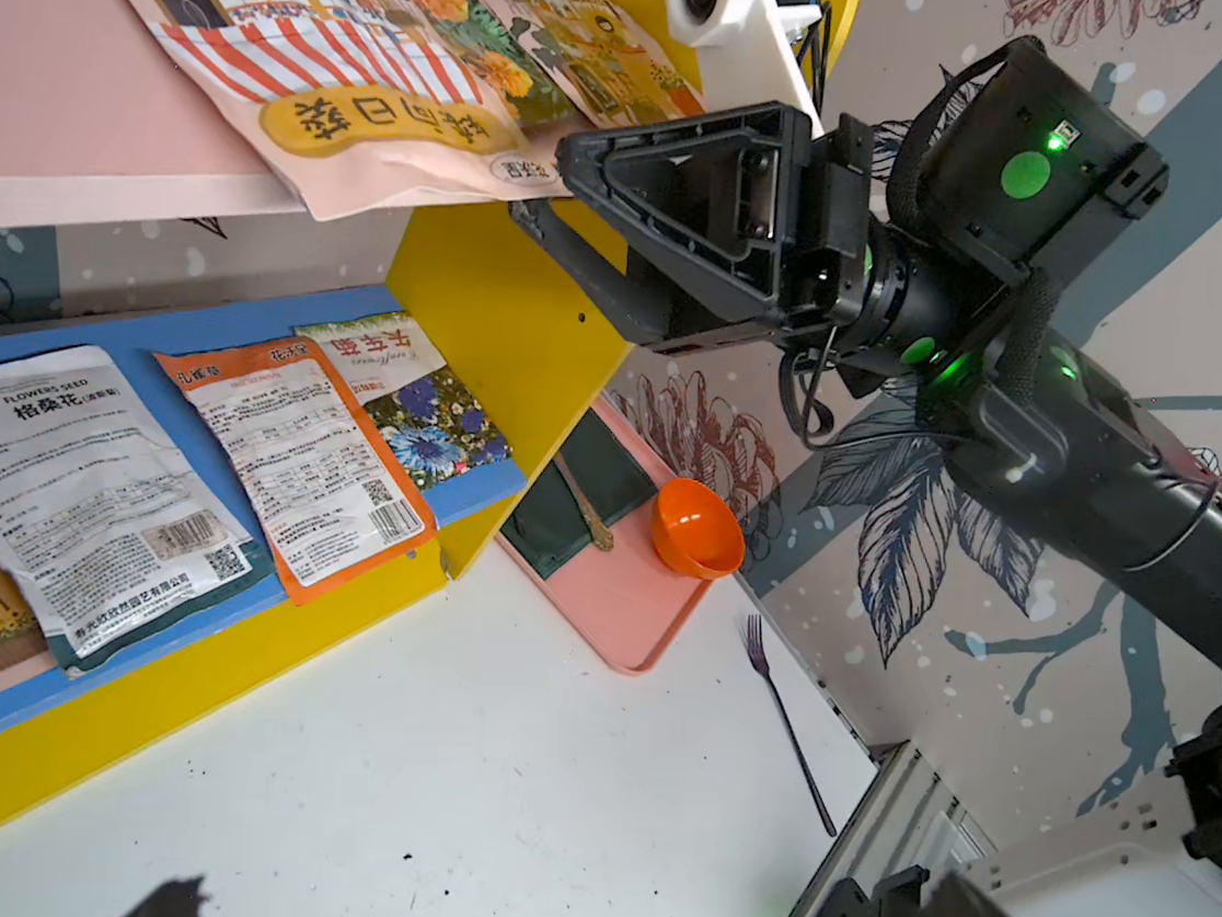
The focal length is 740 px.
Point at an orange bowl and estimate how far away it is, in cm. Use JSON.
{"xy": [699, 538], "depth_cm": 80.6}
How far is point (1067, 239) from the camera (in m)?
0.267
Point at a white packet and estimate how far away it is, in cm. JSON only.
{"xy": [34, 442], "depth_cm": 37.9}
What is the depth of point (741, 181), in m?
0.239
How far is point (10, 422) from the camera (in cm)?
37.9
